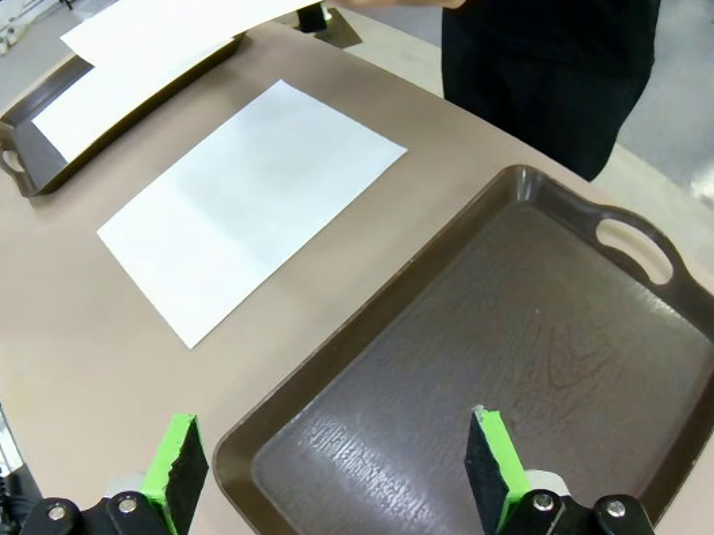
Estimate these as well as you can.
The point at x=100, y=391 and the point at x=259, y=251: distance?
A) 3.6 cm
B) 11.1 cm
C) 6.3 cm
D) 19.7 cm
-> D) 19.7 cm
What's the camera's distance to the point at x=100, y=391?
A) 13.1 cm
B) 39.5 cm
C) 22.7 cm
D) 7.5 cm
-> B) 39.5 cm
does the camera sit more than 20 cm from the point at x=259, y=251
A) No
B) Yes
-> B) Yes
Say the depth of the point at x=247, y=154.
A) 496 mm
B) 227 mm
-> A) 496 mm
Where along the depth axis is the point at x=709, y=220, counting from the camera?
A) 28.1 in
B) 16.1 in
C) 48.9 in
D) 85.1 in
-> C) 48.9 in
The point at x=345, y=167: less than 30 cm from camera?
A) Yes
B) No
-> B) No
